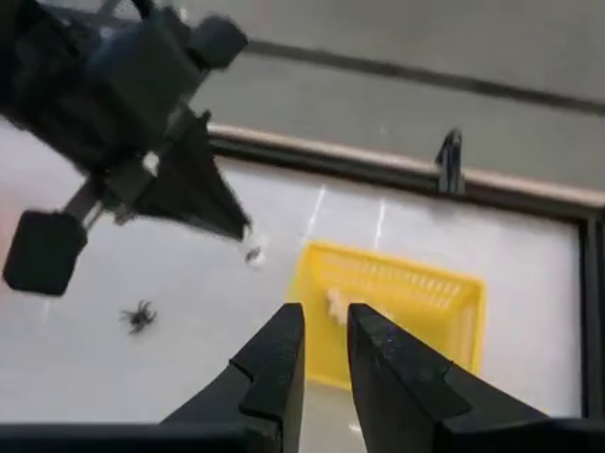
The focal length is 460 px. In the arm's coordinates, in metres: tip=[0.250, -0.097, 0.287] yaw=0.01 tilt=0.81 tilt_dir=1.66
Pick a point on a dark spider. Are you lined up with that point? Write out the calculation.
Dark spider: at (139, 317)
Where the gripper would land if it went straight down: (331, 433)
Error right in the picture ≈ -0.174 m
Error up in the picture ≈ 0.100 m
Picture right, in the arm's axes = (cos(yaw), sin(yaw)) = (cos(0.01), sin(0.01)) = (1.000, 0.010)
Picture up, in the arm's axes = (-sin(yaw), cos(yaw)) = (-0.010, 1.000)
Move = error right × picture right + error up × picture up = -0.174 × (1.000, 0.010) + 0.100 × (-0.010, 1.000) = (-0.175, 0.098) m
Goal = tip + move = (0.250, -0.097) + (-0.175, 0.098) = (0.075, 0.001) m
Length of the move = √((-0.175)² + 0.098²) = 0.201 m
Lined up (within 0.02 m)? 0.201 ≥ 0.02, so no
